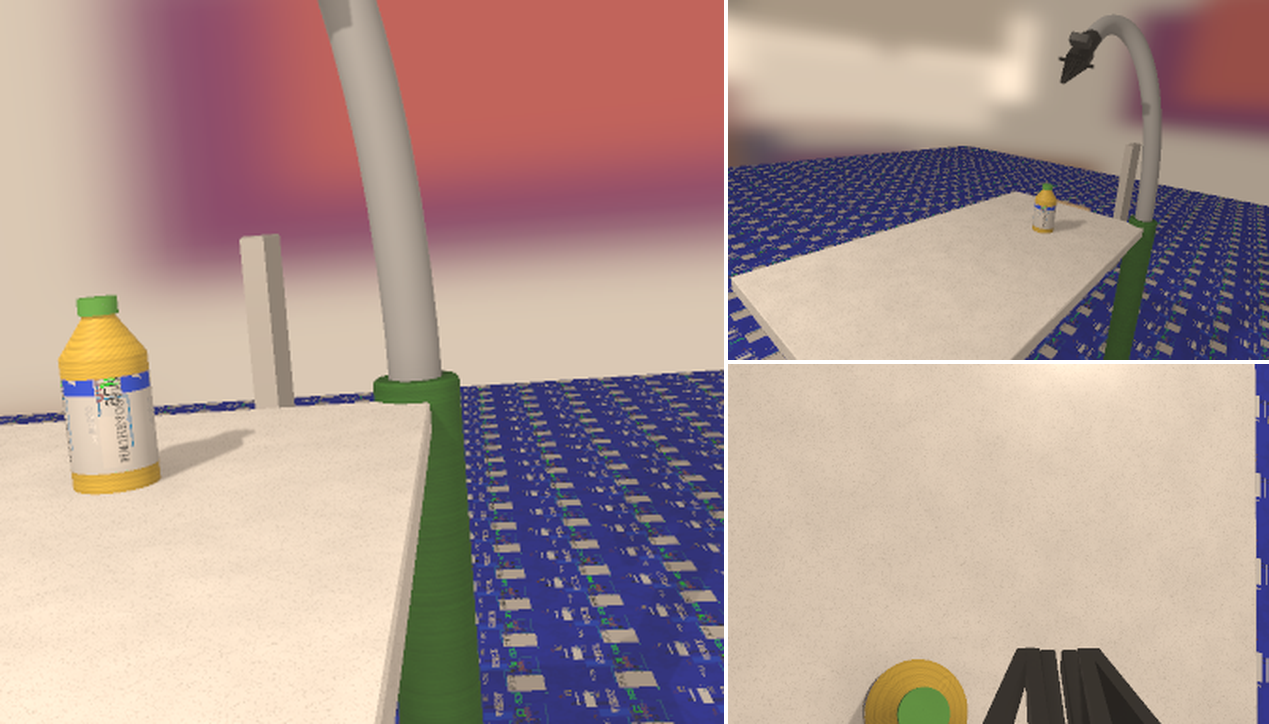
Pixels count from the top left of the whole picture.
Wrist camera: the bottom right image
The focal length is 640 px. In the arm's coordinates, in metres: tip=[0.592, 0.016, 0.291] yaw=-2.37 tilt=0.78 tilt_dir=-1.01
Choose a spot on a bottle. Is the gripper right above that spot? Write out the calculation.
Bottle: at (915, 713)
Spot straight below the gripper: (902, 687)
Error right in the picture ≈ 0.007 m
Error up in the picture ≈ -0.015 m
Picture right, in the arm's axes = (cos(yaw), sin(yaw)) = (cos(-2.37), sin(-2.37)) = (-0.717, -0.697)
Picture up, in the arm's axes = (-sin(yaw), cos(yaw)) = (0.697, -0.717)
Move = error right × picture right + error up × picture up = 0.007 × (-0.717, -0.697) + (-0.015) × (0.697, -0.717) = (-0.015, 0.006) m
Target = tip + move = (0.592, 0.016) + (-0.015, 0.006) = (0.577, 0.022) m
Length of the move = √((-0.015)² + 0.006²) = 0.016 m
Lined up (within 0.02 m)? 0.016 < 0.02, so yes
